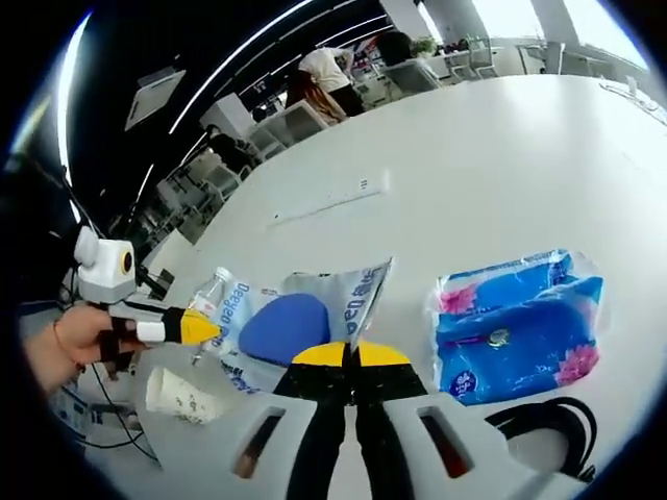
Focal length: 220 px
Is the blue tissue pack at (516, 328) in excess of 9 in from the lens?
No.
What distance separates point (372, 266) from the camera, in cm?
Roughly 23.1 cm.
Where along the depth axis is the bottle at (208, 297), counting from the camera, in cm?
Roughly 28.5 cm.
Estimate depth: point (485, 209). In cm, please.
Roughly 20.3 cm.
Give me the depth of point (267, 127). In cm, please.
Roughly 144.7 cm.
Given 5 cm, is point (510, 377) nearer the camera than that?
No.
